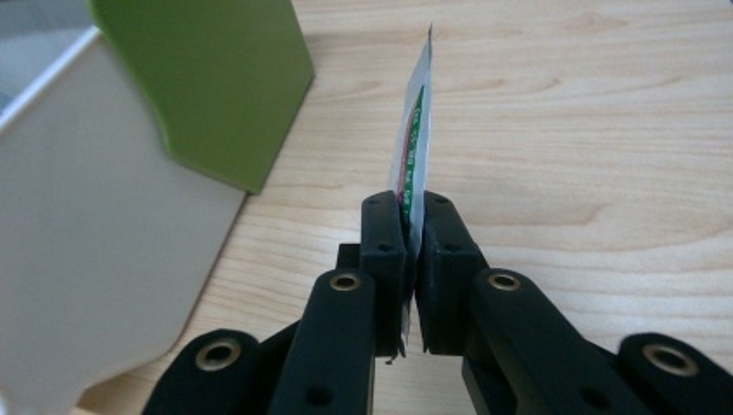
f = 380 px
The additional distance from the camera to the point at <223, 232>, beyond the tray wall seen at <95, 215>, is seven centimetres.
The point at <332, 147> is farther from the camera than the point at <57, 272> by eleven centimetres.
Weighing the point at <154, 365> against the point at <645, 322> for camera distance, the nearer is the point at <645, 322>.
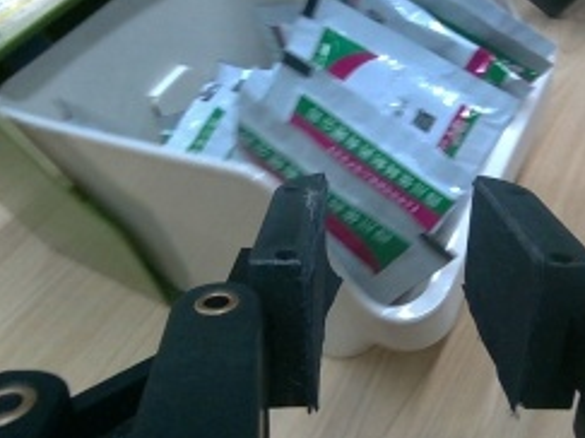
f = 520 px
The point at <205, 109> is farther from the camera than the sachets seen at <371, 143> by eight centimetres.
